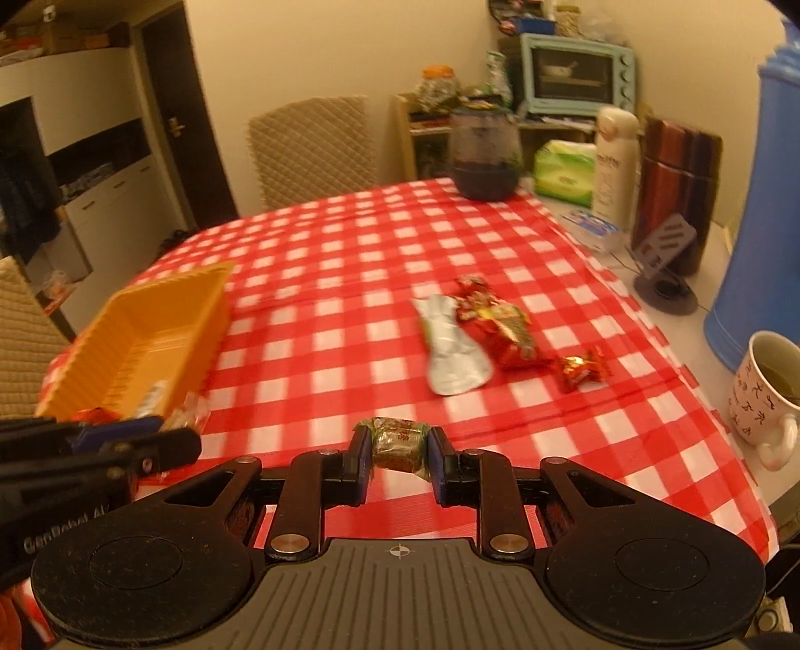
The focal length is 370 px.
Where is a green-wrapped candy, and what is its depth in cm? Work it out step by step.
Location: (400, 450)
Edge pixels: (392, 470), (398, 419)
Apparent span = √((398 − 392)² + (470 − 419)²) = 51 px
Actual span ≈ 1.9 cm
Distance from the camera = focal length × actual span / apparent span = 370 × 1.9 / 51 = 13.8 cm
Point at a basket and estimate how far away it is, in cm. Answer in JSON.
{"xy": [165, 300], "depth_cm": 42.0}
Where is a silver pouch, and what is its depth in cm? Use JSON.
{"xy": [453, 350], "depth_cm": 31.2}
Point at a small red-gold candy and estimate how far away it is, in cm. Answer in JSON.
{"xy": [583, 370], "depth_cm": 28.1}
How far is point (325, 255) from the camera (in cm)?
52.4
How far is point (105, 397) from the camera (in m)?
0.354
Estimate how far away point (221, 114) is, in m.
1.195
